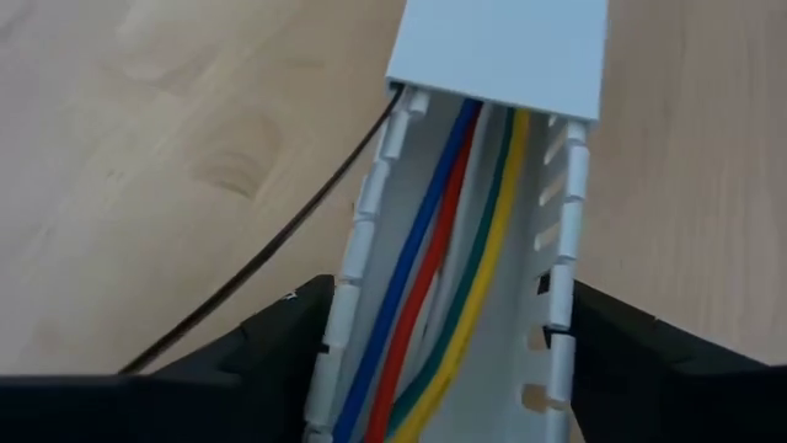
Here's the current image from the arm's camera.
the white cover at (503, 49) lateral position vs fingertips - 1.7 cm to the right
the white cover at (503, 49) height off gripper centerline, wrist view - 6.3 cm up
